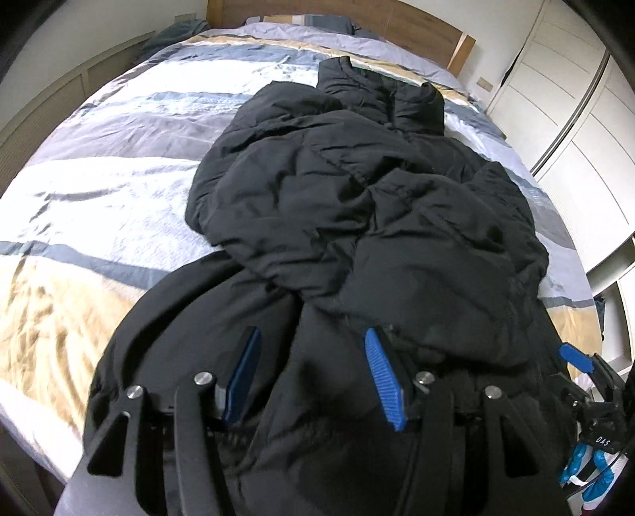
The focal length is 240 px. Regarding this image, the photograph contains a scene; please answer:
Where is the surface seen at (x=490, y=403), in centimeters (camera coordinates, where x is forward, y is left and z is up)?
(5.5, -5.7, -4.4)

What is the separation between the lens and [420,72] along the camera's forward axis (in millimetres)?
983

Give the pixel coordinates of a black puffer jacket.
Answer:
(357,198)

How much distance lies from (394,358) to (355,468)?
0.084 m

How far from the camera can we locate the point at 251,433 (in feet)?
0.381

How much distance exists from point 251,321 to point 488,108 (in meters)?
2.530

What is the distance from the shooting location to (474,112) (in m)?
0.875

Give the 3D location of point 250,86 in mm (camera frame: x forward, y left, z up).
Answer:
(427, 147, 407)

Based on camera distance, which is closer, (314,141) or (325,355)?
(325,355)

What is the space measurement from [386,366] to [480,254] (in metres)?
0.126

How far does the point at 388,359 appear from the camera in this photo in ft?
0.284

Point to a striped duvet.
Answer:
(99, 190)

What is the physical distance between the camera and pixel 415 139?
35.7cm

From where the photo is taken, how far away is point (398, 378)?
0.075 metres

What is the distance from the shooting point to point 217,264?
16.4 centimetres

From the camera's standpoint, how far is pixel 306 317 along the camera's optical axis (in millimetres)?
152

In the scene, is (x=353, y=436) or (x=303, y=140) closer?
(x=353, y=436)

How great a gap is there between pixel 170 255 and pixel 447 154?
0.444 m
